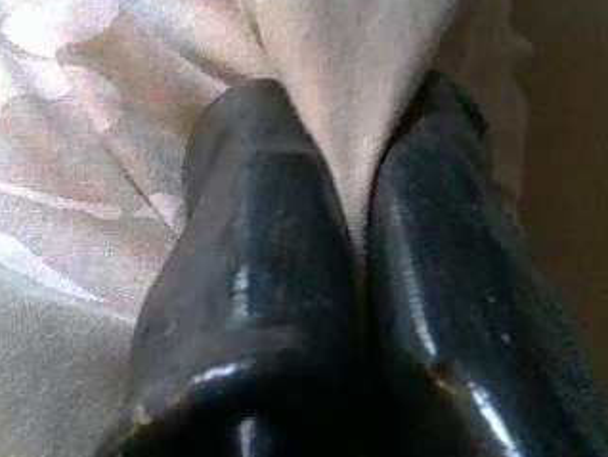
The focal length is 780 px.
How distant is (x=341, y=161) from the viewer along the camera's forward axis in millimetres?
67

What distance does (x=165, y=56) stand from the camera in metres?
0.094

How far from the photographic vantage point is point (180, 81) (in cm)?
9.3

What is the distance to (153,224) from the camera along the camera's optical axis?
93mm

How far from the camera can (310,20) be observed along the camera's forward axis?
7.4cm

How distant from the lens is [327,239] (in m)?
0.060

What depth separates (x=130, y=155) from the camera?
0.097m

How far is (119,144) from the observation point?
0.098 metres

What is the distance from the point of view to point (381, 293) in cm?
5.9

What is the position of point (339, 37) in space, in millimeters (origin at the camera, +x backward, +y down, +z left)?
(-73, -18, -3)
